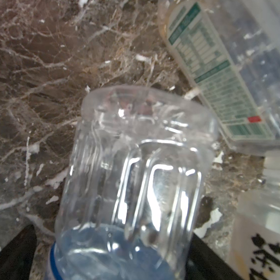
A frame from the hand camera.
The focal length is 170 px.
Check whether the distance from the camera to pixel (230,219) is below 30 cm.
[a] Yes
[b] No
a

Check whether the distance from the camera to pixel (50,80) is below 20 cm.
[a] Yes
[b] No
a

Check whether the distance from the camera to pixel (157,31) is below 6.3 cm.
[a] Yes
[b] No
b

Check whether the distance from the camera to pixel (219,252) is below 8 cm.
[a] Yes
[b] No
b

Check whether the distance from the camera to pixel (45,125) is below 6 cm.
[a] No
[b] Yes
a

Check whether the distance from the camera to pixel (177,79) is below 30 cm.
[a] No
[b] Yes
b

